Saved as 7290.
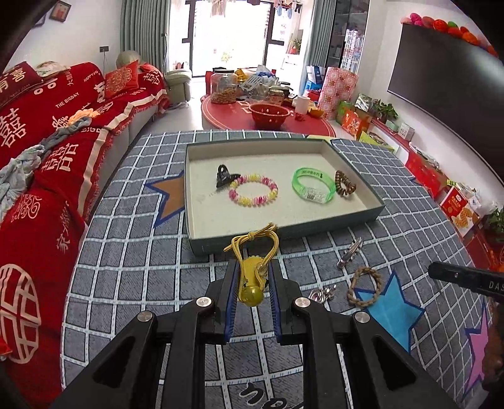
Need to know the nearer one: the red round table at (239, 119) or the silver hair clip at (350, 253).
the silver hair clip
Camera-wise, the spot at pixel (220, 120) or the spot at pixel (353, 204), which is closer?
the spot at pixel (353, 204)
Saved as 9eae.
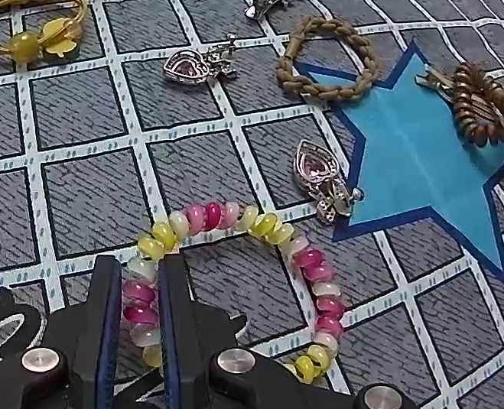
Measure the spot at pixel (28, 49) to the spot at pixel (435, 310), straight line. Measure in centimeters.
19.1 cm
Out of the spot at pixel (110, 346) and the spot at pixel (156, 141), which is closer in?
the spot at pixel (110, 346)
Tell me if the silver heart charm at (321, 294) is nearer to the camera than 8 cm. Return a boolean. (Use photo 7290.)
false
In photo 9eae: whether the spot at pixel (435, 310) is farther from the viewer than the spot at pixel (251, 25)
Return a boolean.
false
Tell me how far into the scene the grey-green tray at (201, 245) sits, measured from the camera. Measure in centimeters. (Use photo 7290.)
19.8 cm
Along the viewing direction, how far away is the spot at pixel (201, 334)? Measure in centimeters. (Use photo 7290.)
6.2 cm
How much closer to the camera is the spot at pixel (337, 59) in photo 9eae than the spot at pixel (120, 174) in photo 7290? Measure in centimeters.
7.6 cm
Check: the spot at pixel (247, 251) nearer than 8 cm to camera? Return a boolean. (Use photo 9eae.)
false
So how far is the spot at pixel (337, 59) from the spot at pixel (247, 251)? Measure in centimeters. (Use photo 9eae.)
11.4 cm
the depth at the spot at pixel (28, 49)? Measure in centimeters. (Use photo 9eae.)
16.9 cm
